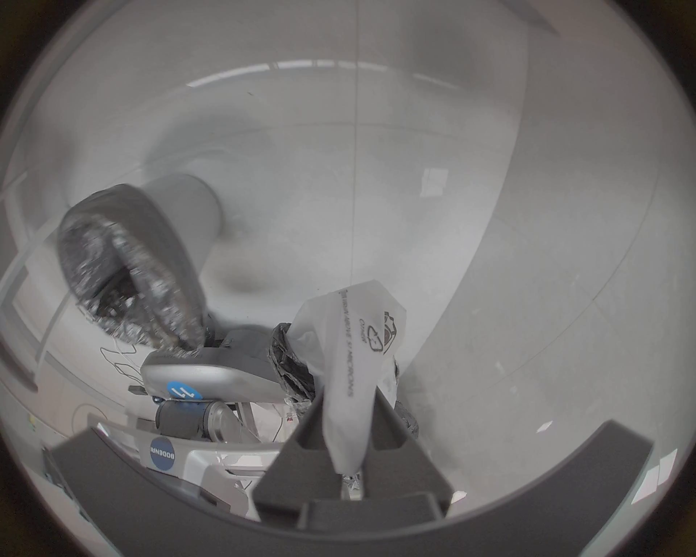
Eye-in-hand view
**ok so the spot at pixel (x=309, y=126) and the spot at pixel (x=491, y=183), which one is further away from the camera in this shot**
the spot at pixel (x=491, y=183)

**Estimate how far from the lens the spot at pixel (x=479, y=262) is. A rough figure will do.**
61 cm

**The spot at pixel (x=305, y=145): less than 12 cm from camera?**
no

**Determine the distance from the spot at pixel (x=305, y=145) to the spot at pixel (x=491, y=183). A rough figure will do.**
53 cm

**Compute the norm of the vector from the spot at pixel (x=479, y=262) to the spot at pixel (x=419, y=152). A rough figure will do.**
47 cm

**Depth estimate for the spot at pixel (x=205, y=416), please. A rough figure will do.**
31 cm

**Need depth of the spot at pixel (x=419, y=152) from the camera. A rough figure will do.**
36 cm

